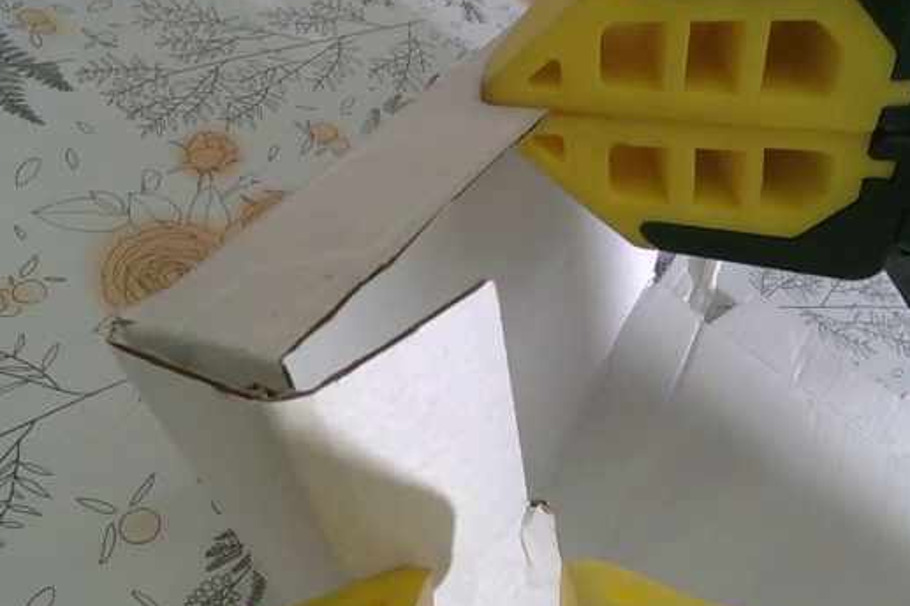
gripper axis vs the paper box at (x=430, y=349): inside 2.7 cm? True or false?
false
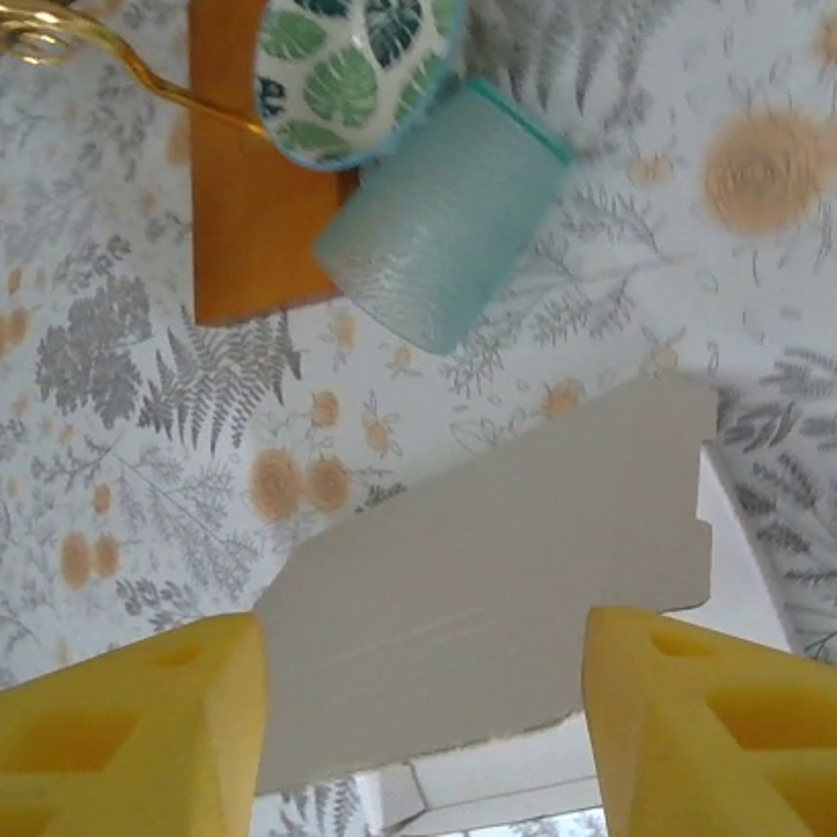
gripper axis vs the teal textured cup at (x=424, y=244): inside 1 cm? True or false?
false
